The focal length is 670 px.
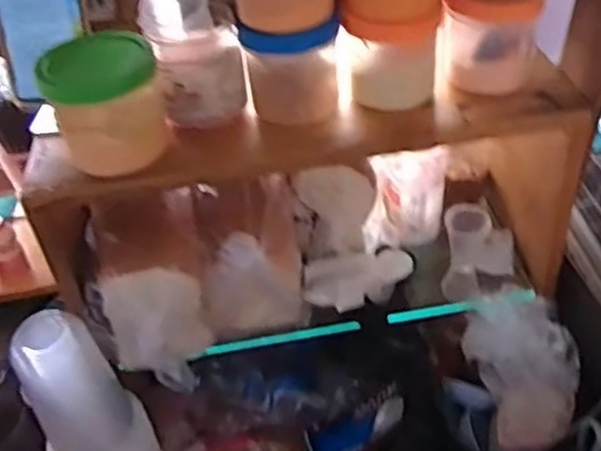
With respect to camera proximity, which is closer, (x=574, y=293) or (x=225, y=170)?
(x=225, y=170)

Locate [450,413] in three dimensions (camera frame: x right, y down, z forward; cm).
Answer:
(16.8, 20.6, 75.8)

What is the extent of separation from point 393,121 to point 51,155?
0.31 meters

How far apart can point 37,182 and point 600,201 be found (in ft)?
2.11

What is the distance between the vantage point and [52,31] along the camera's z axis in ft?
1.89

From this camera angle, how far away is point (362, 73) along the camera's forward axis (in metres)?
0.60

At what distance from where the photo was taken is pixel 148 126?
578 mm

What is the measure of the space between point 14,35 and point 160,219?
20.3 centimetres

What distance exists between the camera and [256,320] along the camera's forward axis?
2.356ft

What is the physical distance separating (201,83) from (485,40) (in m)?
0.26

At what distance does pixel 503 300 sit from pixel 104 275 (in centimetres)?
41.1

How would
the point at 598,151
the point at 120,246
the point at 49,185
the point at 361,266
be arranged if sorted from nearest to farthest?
the point at 49,185 → the point at 120,246 → the point at 361,266 → the point at 598,151

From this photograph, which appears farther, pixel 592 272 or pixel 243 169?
pixel 592 272

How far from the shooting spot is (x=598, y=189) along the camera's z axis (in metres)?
0.83

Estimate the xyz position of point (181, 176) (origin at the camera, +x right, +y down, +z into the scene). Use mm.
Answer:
(-103, -44, 600)

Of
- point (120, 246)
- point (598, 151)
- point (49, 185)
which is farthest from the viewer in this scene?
point (598, 151)

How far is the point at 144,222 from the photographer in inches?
25.48

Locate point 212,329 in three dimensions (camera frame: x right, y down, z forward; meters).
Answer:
(-0.086, 0.102, 0.698)

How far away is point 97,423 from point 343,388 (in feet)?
1.05

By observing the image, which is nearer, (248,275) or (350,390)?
(248,275)

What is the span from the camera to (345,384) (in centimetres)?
87.5

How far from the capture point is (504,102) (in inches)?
23.69

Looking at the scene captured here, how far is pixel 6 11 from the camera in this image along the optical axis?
562 millimetres
